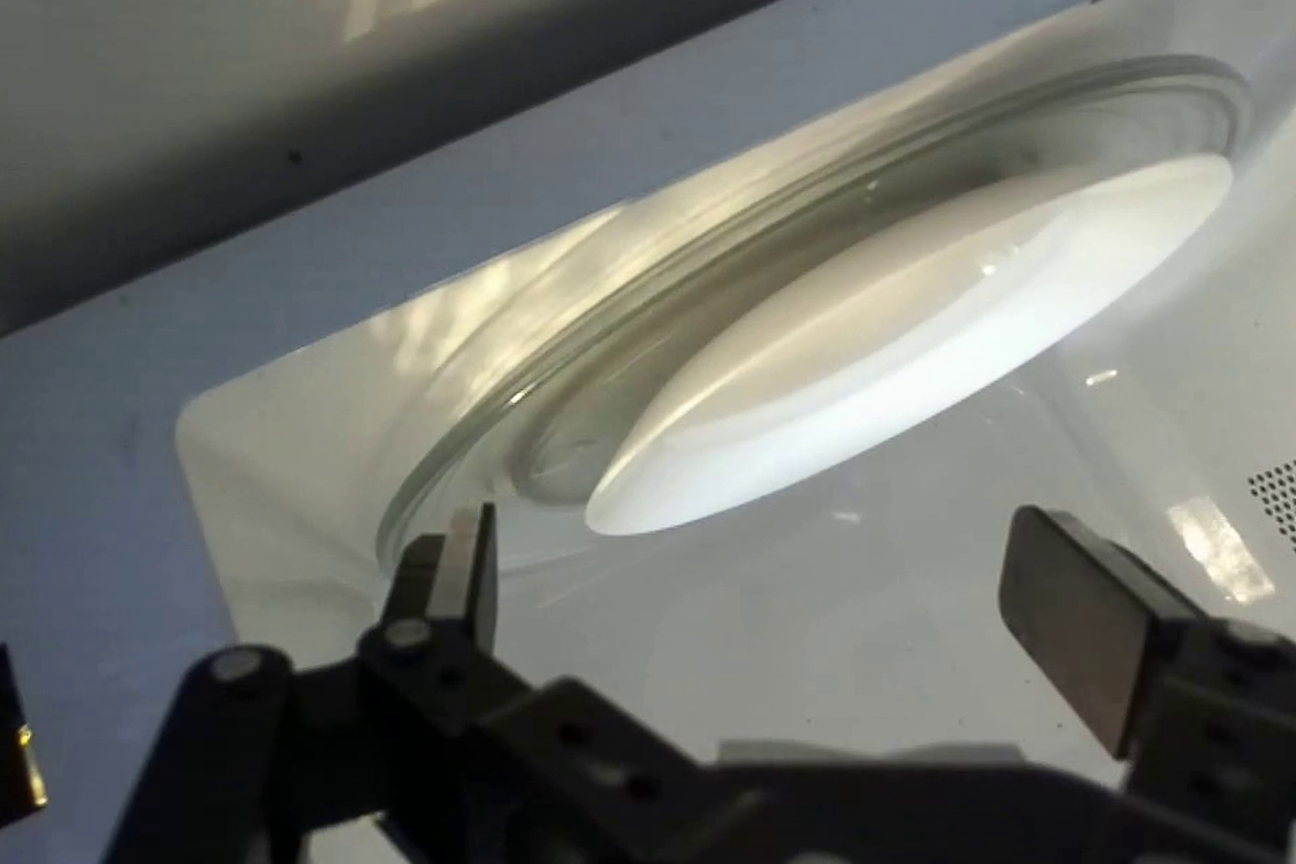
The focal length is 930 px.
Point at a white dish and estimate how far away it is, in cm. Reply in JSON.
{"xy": [895, 330], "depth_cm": 29.1}
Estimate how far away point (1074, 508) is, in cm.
40.3
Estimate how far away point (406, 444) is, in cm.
21.6
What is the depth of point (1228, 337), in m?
0.32
